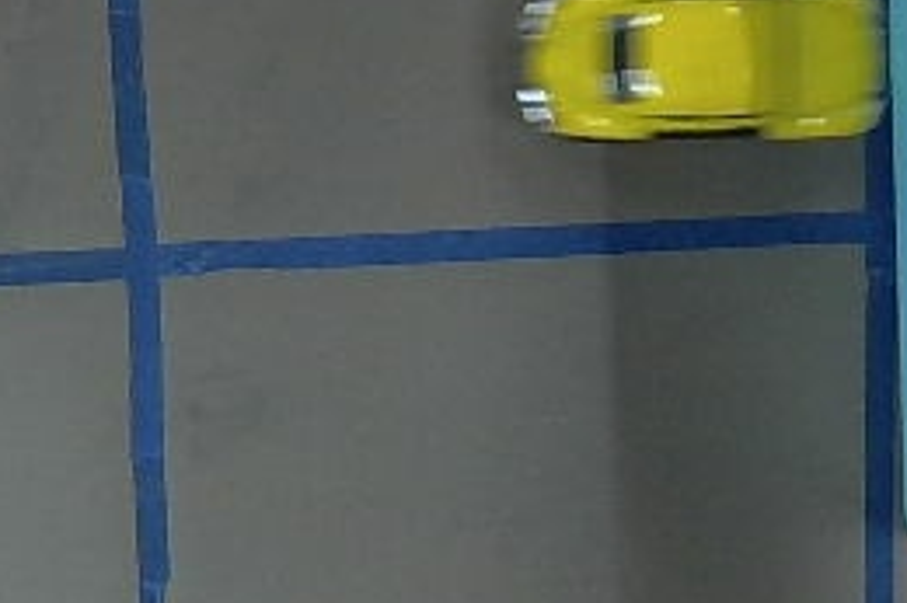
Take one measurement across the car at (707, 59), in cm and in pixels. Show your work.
True span ≈ 10.9 cm
Edges: (525, 59), (880, 59)
Span in the image = 880 - 525 = 355 px
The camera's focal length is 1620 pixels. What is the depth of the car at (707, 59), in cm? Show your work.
Distance = focal length · true span / span in the image = 1620 · 10.9 / 355 = 49.7 cm
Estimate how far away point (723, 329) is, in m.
0.53
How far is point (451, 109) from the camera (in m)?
0.51
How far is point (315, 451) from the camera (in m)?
0.52
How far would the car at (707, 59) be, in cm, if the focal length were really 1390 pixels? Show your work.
Distance = focal length · true span / span in the image = 1390 · 10.9 / 355 = 42.7 cm
